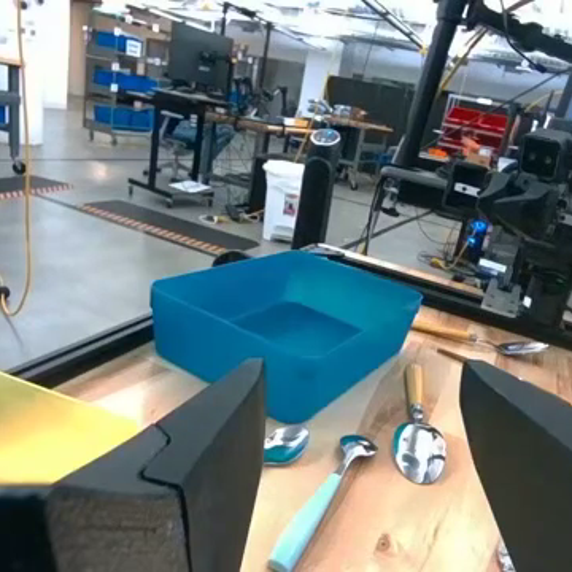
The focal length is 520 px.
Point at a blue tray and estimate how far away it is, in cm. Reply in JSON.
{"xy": [291, 309], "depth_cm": 65.3}
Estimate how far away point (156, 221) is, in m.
4.047
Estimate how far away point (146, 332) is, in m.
0.495
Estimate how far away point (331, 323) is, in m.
0.632
